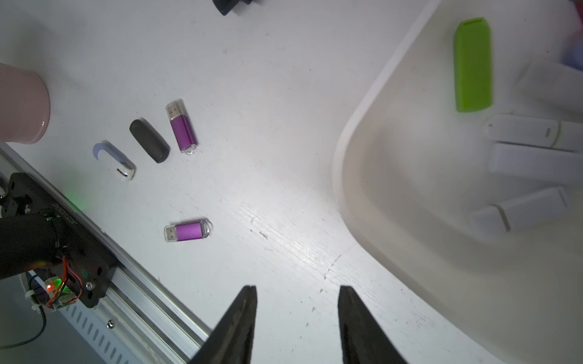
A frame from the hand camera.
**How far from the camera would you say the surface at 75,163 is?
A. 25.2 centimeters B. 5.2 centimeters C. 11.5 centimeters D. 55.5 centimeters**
A

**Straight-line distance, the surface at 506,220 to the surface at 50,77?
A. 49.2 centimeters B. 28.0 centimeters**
A

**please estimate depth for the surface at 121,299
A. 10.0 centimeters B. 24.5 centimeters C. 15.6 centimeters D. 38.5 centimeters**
B

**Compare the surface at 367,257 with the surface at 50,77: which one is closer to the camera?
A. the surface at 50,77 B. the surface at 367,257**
B

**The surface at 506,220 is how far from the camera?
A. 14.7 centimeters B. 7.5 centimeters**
A

